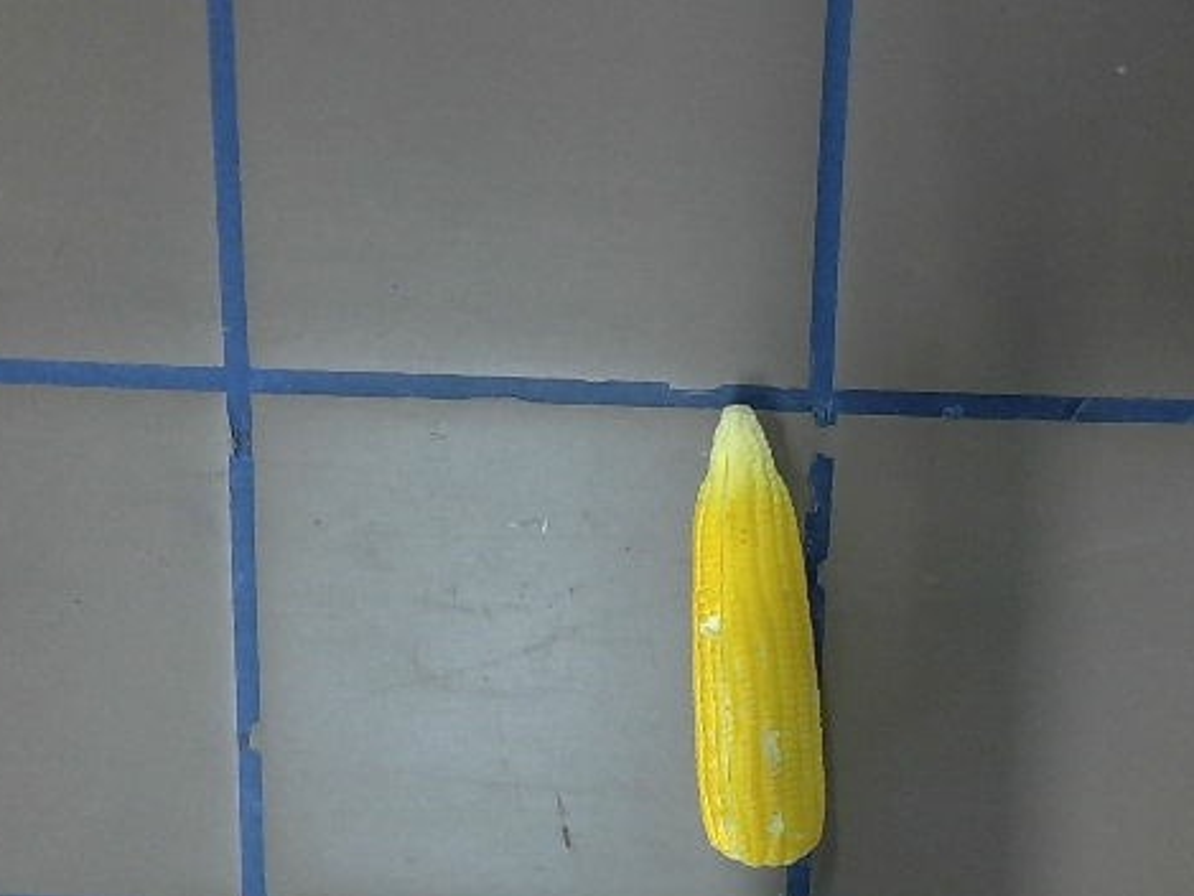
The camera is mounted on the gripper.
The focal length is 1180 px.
Input: What would you say the width of the corn is? In millimetres, please. A rough figure will do. Number only.
Output: 46
Input: What's the camera's distance to the corn? In millimetres, please. A rough figure will do. Number only.
Output: 454
Input: Along its longest axis, how long is the corn? In millimetres, please. A rough figure will do. Number only.
Output: 180
